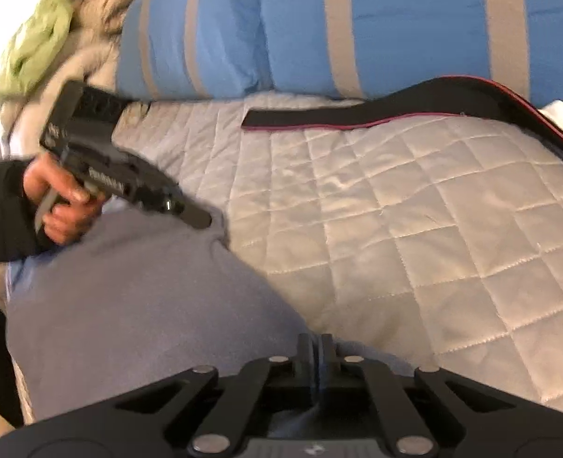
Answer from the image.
Measure the point at (28, 377) to the point at (488, 249), straight line. I need it in centimeters. -> Looks like 40 cm.
Determine the distance from the point at (93, 192) to the point at (378, 317). I need it in centimeters. -> ~28 cm
Roughly how far is the point at (211, 300) from the point at (405, 248) in the actual scene in centimeters? -> My estimate is 13 cm.
Need to know the nearer one: the point at (488, 249) or the point at (159, 139). -> I'd say the point at (488, 249).
Under 50 cm from the camera, the point at (93, 192)? -> Yes
Who's farther from the camera here, the point at (378, 317) or the point at (28, 377)? -> That's the point at (28, 377).
depth from camera for the point at (405, 248)
I need it in centimeters. -> Roughly 21 cm from the viewpoint.
